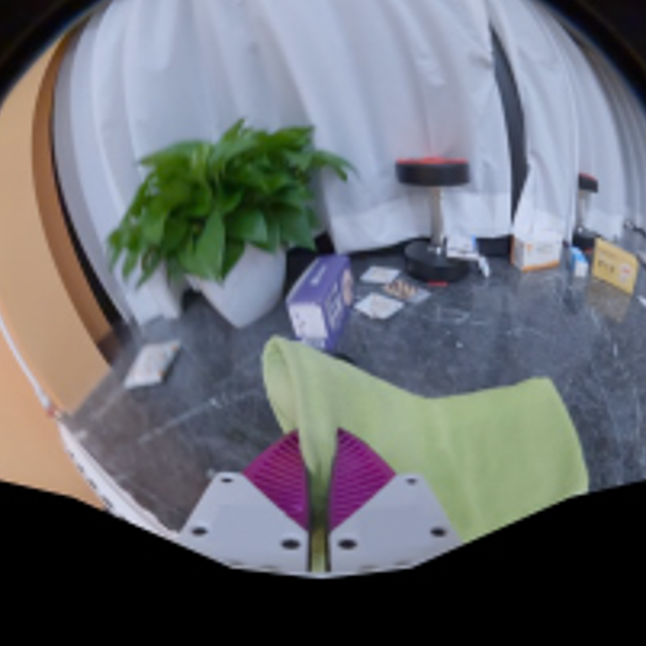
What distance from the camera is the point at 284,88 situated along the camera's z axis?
0.43 meters

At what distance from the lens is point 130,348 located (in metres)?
0.61

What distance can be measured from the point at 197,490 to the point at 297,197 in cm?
43.3

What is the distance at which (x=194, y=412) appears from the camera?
15.85 inches

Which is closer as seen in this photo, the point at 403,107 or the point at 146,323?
the point at 403,107

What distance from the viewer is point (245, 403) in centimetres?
40.4

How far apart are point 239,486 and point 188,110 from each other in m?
0.73

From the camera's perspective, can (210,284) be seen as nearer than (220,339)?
Yes

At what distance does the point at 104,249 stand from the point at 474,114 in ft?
3.15

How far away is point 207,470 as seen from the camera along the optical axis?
1.022 feet

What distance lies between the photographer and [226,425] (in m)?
0.37

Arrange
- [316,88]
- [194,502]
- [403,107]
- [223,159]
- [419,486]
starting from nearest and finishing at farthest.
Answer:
[419,486], [194,502], [223,159], [316,88], [403,107]

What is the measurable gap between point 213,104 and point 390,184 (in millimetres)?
476

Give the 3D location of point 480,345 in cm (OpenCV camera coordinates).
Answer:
(25.5, 3.6, 40.4)

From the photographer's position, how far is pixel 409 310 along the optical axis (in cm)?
51.8

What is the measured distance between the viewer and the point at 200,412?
401 mm

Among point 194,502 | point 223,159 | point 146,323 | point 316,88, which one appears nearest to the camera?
point 194,502

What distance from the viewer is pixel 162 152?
1.141 ft

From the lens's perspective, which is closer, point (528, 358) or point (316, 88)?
point (528, 358)

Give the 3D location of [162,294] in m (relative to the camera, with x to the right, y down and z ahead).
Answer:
(-0.410, -0.074, 0.633)

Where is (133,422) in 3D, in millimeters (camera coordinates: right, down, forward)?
(-341, 179, 397)

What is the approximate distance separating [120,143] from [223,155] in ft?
1.25

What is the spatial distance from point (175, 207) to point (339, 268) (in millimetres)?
304
